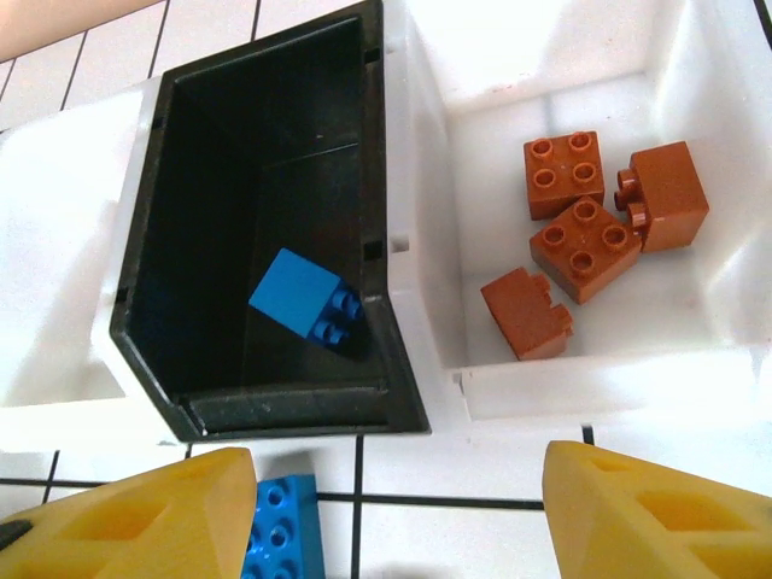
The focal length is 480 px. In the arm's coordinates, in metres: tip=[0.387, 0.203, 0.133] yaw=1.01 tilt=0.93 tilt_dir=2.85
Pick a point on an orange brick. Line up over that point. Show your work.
Orange brick: pixel (534, 326)
Where the gripper would land: (496, 488)
Offset right in the picture ≈ 0.026 m
Offset up in the picture ≈ 0.056 m
Picture right, in the arm's axes = (cos(yaw), sin(yaw)) = (cos(1.01), sin(1.01)) = (0.532, 0.847)
Picture up, in the arm's axes = (-sin(yaw), cos(yaw)) = (-0.847, 0.532)
Move = offset right * picture right + offset up * picture up = 0.026 * (0.532, 0.847) + 0.056 * (-0.847, 0.532) = (-0.034, 0.052) m
Goal = tip + move = (0.387, 0.203) + (-0.034, 0.052) = (0.353, 0.255) m
Distance to move = sqrt((-0.034)^2 + 0.052^2) = 0.062 m
Lined up before moving (within 0.02 m)? 0.062 >= 0.02, so no
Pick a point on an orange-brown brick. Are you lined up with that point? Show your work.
Orange-brown brick: pixel (563, 171)
Where the gripper would land: (496, 488)
Offset right in the picture ≈ 0.048 m
Offset up in the picture ≈ 0.127 m
Picture right, in the arm's axes = (cos(yaw), sin(yaw)) = (cos(1.01), sin(1.01)) = (0.532, 0.847)
Picture up, in the arm's axes = (-sin(yaw), cos(yaw)) = (-0.847, 0.532)
Move = offset right * picture right + offset up * picture up = 0.048 * (0.532, 0.847) + 0.127 * (-0.847, 0.532) = (-0.082, 0.108) m
Goal = tip + move = (0.387, 0.203) + (-0.082, 0.108) = (0.305, 0.311) m
Distance to move = sqrt((-0.082)^2 + 0.108^2) = 0.136 m
Lined up (within 0.02 m)? 0.136 >= 0.02, so no
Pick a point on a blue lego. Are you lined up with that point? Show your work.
Blue lego: pixel (306, 298)
Where the gripper would land: (496, 488)
Offset right in the picture ≈ -0.070 m
Offset up in the picture ≈ 0.082 m
Picture right, in the arm's axes = (cos(yaw), sin(yaw)) = (cos(1.01), sin(1.01)) = (0.532, 0.847)
Picture up, in the arm's axes = (-sin(yaw), cos(yaw)) = (-0.847, 0.532)
Move = offset right * picture right + offset up * picture up = -0.070 * (0.532, 0.847) + 0.082 * (-0.847, 0.532) = (-0.107, -0.016) m
Goal = tip + move = (0.387, 0.203) + (-0.107, -0.016) = (0.280, 0.187) m
Distance to move = sqrt((-0.107)^2 + (-0.016)^2) = 0.108 m
Lined up (within 0.02 m)? 0.108 >= 0.02, so no
